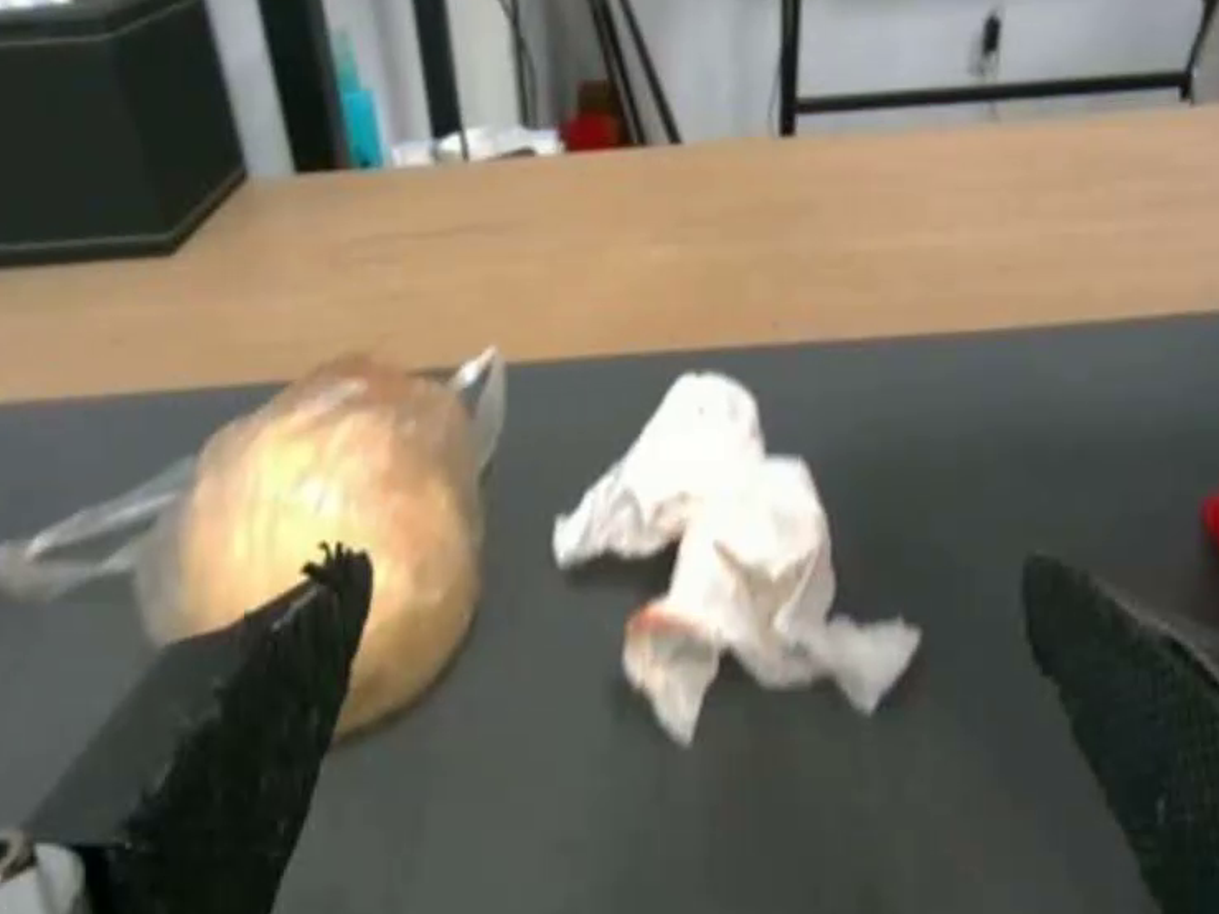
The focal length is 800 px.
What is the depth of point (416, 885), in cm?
18.5
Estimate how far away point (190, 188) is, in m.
0.51
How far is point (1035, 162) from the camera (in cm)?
49.6
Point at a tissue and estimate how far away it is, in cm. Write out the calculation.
Location: (753, 589)
Edges: (624, 647), (824, 512)
Apparent span = √((824 − 624)² + (647 − 512)²) = 241 px
True span ≈ 6.1 cm
Depth = focal length × true span ÷ apparent span = 800 × 6.1 ÷ 241 = 20.2 cm
